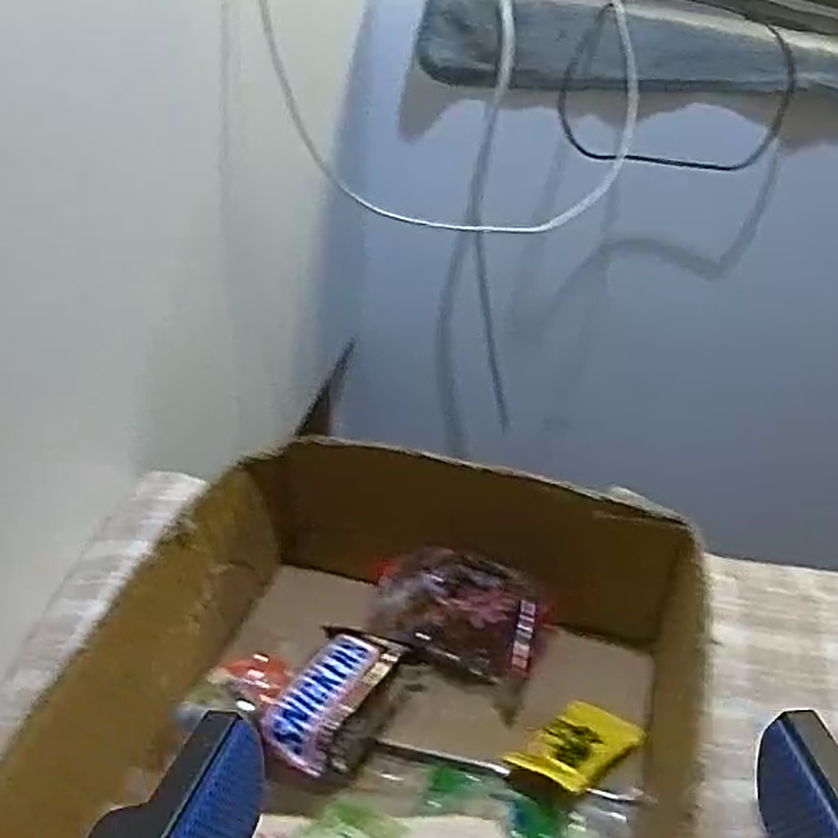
Question: Is the yellow packet near (578, 744) closest to the left or right edge of the photo?
(a) right
(b) left
Answer: (a) right

Question: Moving your eyes downward from the top of the picture, which do you hit first: the dark red packet near (456, 608) or the yellow packet near (578, 744)?
(a) the dark red packet
(b) the yellow packet
Answer: (a) the dark red packet

